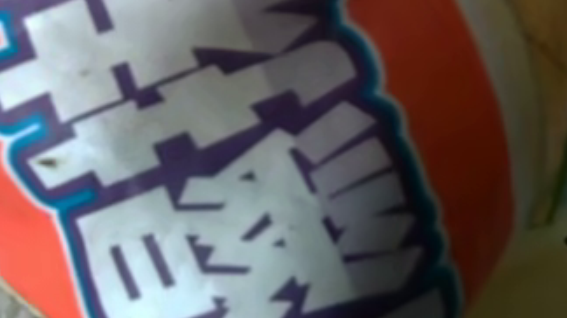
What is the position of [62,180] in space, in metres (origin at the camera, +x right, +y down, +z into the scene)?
(-0.022, 0.002, 0.056)

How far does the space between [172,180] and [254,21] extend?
0.058ft

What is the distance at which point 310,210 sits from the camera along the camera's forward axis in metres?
0.06

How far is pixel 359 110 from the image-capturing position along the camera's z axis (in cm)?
5.8

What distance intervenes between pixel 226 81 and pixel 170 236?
16 mm

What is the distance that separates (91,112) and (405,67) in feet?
0.10

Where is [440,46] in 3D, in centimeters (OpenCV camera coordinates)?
(1.6, -1.2, 5.9)

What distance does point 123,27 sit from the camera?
5.4 cm

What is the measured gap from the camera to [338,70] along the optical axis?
5.7 cm

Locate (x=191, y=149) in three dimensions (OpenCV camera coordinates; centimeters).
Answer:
(-0.9, -0.1, 5.6)

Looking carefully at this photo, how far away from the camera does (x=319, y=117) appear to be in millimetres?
58

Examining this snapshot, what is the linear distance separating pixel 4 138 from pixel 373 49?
0.04 metres

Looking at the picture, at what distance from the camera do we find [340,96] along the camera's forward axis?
0.189 ft

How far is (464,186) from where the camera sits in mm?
61

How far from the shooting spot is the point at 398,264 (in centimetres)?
6.0

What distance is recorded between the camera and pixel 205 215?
0.185 ft
